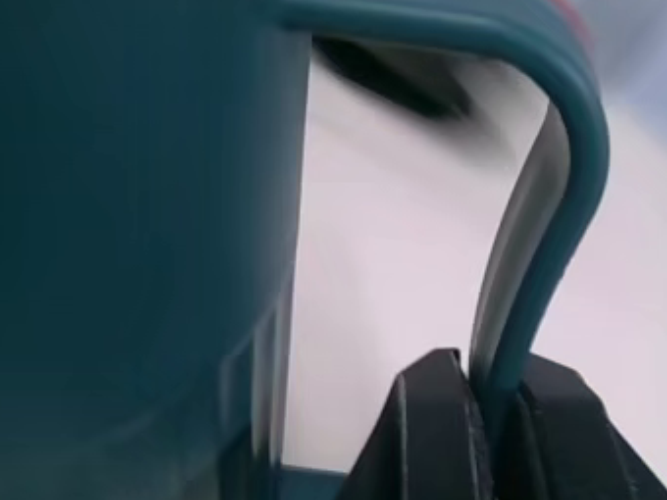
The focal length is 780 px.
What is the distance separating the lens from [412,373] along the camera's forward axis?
0.08 metres

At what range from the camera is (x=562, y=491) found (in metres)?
0.06

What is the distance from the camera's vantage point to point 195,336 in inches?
2.79

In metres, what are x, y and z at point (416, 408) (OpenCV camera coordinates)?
(0.008, 0.015, 0.071)

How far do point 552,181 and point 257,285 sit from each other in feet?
0.10

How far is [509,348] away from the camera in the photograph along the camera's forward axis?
2.92 inches

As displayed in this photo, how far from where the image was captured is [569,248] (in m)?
0.07

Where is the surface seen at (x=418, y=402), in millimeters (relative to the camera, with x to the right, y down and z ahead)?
(8, 15, 72)

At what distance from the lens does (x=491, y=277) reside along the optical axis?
0.08m

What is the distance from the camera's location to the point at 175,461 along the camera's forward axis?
77 mm

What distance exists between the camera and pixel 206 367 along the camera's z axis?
7.4 cm

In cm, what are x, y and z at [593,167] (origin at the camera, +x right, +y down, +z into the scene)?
(2.2, -0.7, 6.4)

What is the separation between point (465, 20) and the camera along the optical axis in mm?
62
